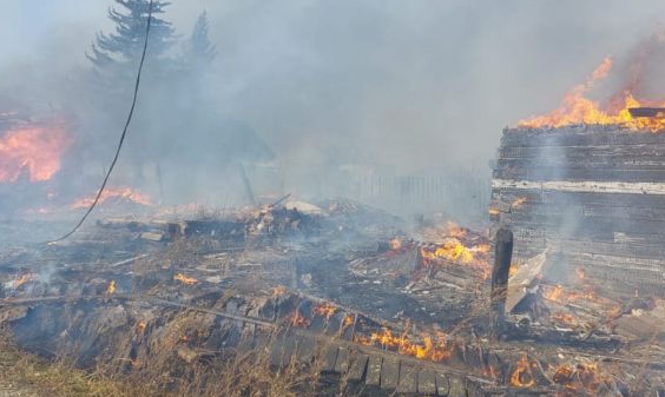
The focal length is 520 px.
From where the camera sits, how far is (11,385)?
615 centimetres

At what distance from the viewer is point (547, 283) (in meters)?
10.6

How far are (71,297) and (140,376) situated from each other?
11.1 feet

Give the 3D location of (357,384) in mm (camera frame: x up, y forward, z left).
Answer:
(-2179, 6144, -312)

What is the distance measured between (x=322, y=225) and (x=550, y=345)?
1253 centimetres

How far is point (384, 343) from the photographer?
687cm

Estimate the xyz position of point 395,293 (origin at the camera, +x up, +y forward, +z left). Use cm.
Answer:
(-195, 1061, -131)

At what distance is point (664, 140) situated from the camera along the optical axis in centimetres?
920

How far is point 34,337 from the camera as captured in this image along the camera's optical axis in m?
7.76

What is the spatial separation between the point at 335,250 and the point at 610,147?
8.30 m

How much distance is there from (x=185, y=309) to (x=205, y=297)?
994mm

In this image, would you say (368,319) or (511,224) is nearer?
(368,319)

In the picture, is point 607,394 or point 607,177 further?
point 607,177

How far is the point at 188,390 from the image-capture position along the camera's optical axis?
5621 mm

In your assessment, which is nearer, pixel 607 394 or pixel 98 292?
pixel 607 394

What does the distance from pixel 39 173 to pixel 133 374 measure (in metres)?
26.6

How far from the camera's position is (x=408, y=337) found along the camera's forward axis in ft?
22.7

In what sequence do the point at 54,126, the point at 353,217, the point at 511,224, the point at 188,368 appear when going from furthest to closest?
1. the point at 54,126
2. the point at 353,217
3. the point at 511,224
4. the point at 188,368

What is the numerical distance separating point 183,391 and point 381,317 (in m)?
4.06

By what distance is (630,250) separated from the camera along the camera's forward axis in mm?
9756

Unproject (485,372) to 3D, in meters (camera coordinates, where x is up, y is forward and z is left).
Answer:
(-2.08, 6.11, -1.83)

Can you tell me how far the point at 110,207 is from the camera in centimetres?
2580

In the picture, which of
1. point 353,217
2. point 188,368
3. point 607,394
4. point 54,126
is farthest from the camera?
point 54,126
